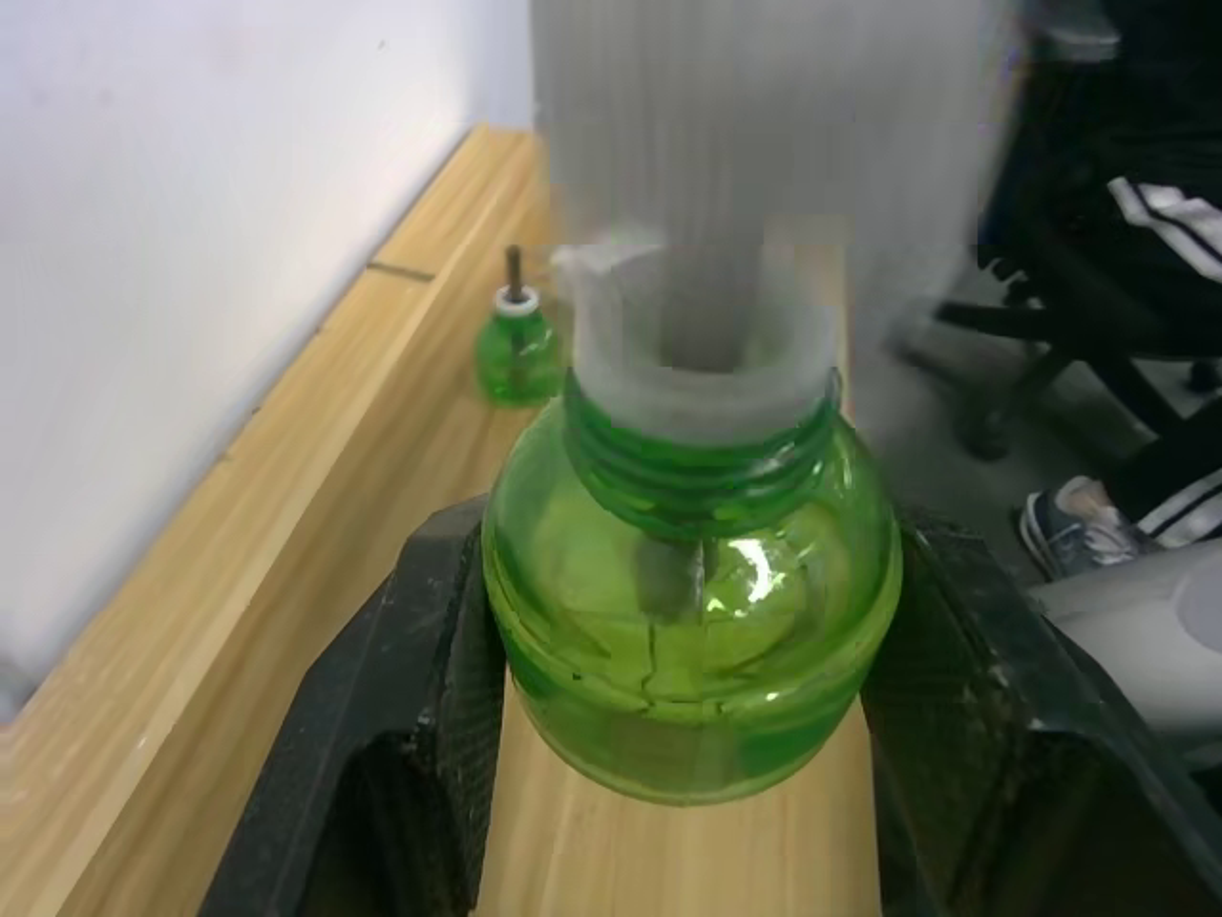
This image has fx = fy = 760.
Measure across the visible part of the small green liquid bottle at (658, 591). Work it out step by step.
Physical span ≈ 3.9 cm
Edges: (487, 585), (895, 600)
Apparent span = √((895 - 487)² + (600 - 585)²) = 408 px
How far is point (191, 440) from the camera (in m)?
0.345
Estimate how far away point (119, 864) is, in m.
0.229
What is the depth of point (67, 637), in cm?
29.0
